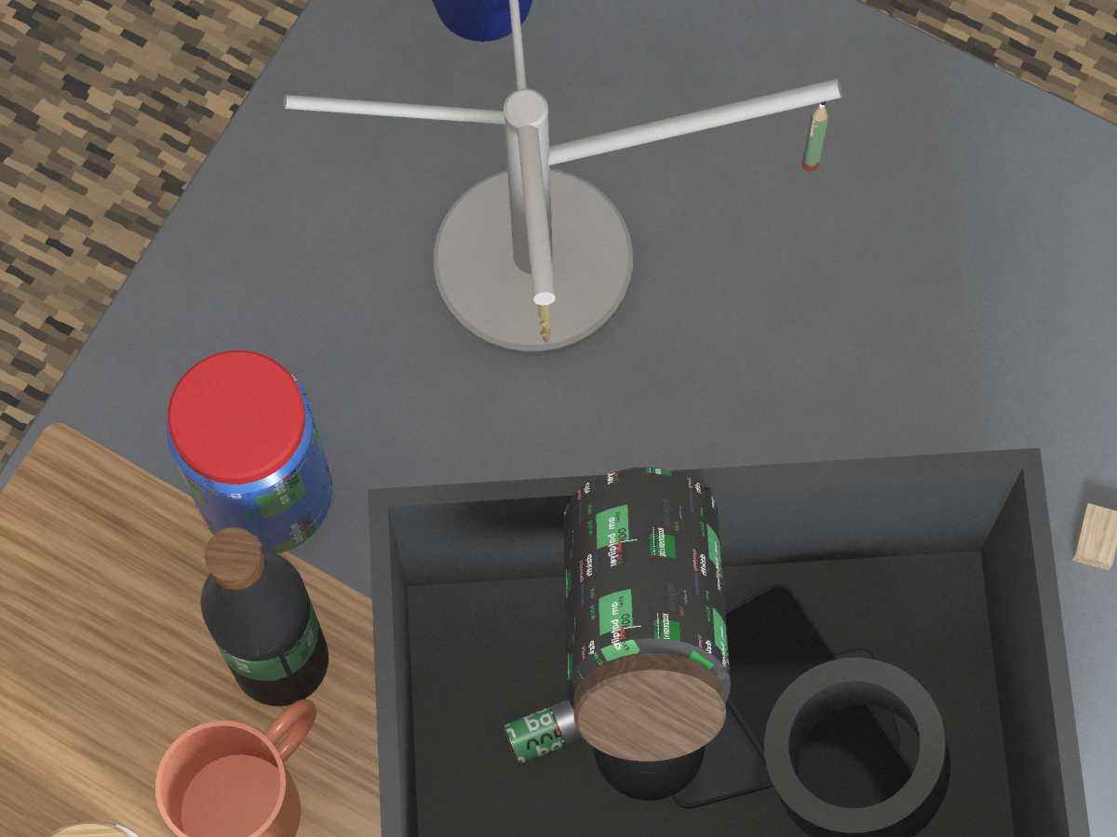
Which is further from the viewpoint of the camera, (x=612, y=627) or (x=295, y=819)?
(x=295, y=819)

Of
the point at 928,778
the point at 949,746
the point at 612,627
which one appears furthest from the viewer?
the point at 949,746

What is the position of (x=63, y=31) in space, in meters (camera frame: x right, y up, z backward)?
(-0.479, 0.375, -2.526)

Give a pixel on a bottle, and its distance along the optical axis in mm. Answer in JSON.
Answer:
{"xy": [262, 619], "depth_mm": 1450}

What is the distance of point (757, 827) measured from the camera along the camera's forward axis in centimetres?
157.2

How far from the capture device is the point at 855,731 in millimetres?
1573

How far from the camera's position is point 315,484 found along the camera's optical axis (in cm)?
157.1

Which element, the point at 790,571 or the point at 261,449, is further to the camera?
the point at 790,571

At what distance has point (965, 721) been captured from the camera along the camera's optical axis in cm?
159.2

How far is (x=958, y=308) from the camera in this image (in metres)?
1.68

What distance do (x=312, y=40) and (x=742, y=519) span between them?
0.47 meters

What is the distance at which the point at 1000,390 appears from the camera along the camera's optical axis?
166.5cm

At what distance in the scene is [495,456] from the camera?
5.427 feet

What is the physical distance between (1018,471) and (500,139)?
1.463 ft

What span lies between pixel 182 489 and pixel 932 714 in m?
0.49

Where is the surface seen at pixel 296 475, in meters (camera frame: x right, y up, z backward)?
(-0.153, -0.033, -1.525)

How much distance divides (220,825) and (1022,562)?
1.653ft

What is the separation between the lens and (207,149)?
2.48 m
